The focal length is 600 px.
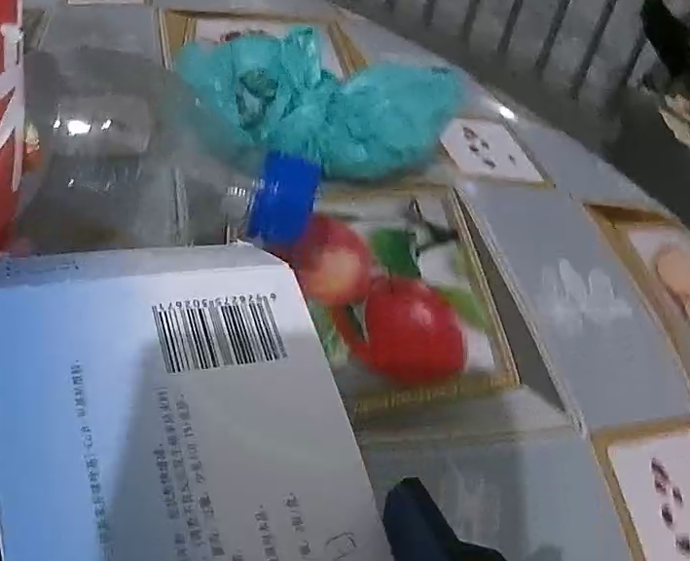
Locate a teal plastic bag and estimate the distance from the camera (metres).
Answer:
[326,98], 0.231 metres

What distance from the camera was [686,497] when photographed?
19.3 cm

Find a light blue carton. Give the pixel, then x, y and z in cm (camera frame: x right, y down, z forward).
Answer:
[199, 546], at (-2.4, 4.6, 9.5)

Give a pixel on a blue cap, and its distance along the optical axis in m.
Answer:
(277, 196), 0.181 m

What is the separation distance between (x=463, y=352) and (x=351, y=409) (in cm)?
5.3

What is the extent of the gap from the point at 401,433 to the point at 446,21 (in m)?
2.195

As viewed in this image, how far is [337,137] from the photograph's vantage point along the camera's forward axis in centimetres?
23.8

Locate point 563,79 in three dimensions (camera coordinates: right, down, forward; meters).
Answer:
(0.842, -0.739, 2.041)

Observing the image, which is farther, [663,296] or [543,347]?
[663,296]

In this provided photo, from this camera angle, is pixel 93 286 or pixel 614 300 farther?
pixel 614 300

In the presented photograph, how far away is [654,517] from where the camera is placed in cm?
18.2

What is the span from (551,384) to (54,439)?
17.4 cm

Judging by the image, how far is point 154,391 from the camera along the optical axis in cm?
10.5

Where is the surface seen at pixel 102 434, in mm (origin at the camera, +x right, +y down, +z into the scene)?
(-42, 27, 96)

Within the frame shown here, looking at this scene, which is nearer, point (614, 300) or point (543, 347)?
point (543, 347)

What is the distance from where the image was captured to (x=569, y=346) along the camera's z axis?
229mm

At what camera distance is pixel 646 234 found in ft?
1.036

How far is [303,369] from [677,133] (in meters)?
0.869

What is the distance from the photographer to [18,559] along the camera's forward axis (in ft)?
0.258

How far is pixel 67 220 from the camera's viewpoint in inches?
7.90
